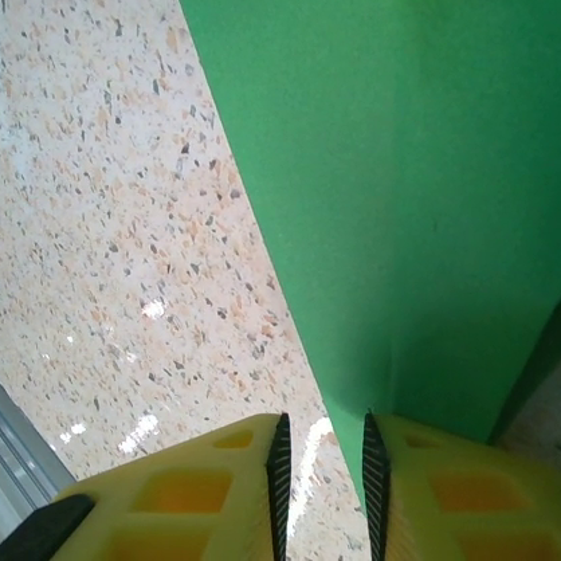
Q: To aim straight at the paper at pixel <466, 185>, how far up or down in the tool frame should the gripper travel in centimeters? Answer in JSON. Use signs: + is up.
A: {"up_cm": 4.7}
Q: Sideways, where's the paper at pixel <466, 185> compared to the fingertips in centimeters? Answer in JSON. Use signs: + is right.
A: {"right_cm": 1.9}
